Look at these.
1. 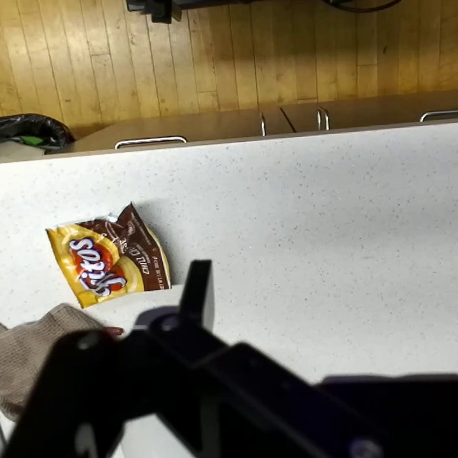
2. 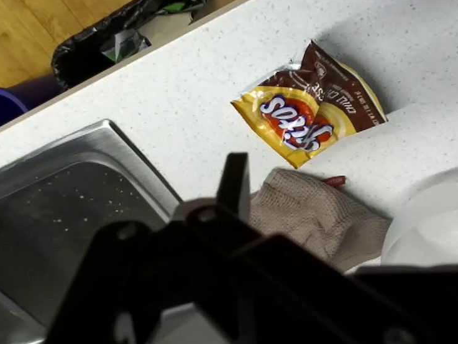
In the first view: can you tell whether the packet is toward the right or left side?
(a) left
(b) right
a
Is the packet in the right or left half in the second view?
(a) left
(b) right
b
